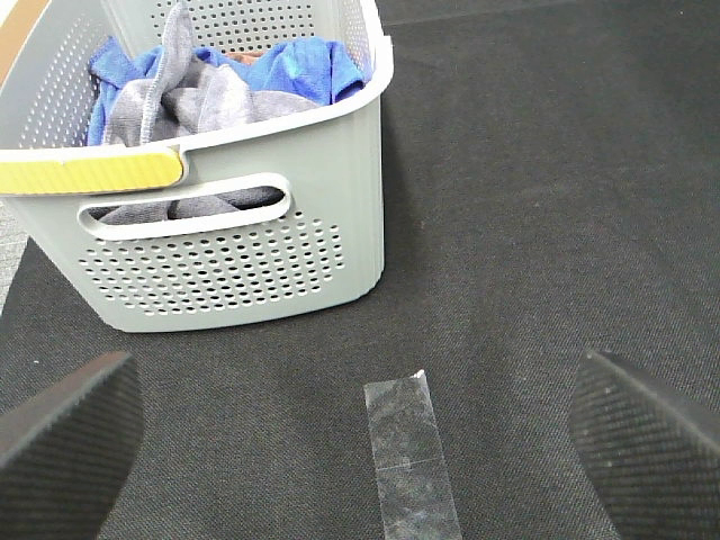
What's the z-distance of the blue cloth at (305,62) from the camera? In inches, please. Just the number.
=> 20.1
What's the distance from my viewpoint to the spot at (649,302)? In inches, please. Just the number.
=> 16.6
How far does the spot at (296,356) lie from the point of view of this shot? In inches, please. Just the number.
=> 16.3
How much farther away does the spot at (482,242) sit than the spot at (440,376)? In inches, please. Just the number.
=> 3.1
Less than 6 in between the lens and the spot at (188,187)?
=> nope
